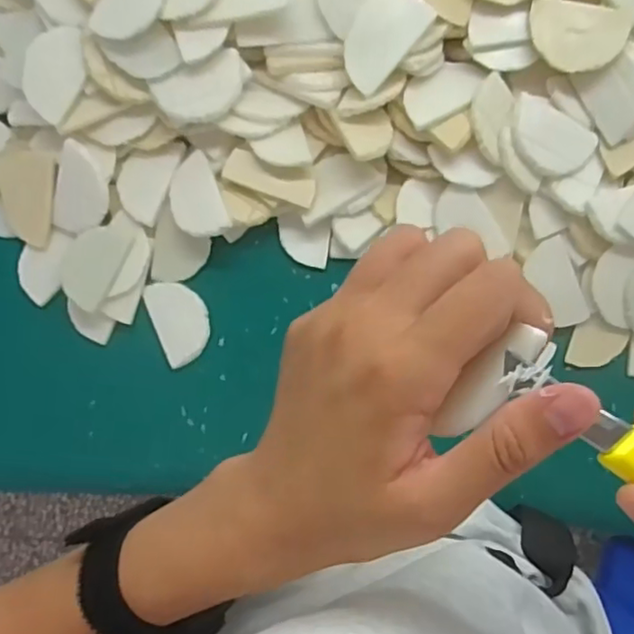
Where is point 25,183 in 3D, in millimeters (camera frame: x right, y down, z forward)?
(-223, -98, 541)

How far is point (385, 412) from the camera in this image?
176 millimetres

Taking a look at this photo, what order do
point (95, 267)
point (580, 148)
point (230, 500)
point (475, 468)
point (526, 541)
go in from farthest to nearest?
point (95, 267), point (580, 148), point (526, 541), point (230, 500), point (475, 468)

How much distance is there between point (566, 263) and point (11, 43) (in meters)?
0.45

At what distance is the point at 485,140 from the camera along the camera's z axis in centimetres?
47.9

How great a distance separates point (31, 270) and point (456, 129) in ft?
1.15

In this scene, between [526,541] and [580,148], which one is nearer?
[526,541]

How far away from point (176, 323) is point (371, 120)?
0.22 metres

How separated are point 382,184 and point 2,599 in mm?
376

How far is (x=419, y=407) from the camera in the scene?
175 mm

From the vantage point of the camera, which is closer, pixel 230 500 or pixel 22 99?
pixel 230 500

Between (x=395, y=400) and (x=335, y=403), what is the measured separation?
2.1cm

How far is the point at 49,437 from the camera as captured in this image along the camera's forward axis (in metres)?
0.53

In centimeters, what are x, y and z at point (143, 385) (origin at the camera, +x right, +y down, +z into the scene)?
(-13.9, 5.9, 52.7)

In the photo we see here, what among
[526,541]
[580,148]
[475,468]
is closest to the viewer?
[475,468]

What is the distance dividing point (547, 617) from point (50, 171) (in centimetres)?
47.5

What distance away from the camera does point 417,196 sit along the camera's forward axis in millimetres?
510

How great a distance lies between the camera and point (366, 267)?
8.21 inches

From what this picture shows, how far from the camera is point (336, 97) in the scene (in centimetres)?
49.4

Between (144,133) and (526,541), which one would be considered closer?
(526,541)

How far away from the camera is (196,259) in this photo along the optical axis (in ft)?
1.74

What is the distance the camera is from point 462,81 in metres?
0.48

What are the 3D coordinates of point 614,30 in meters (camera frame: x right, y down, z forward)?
(0.205, -0.192, 0.451)
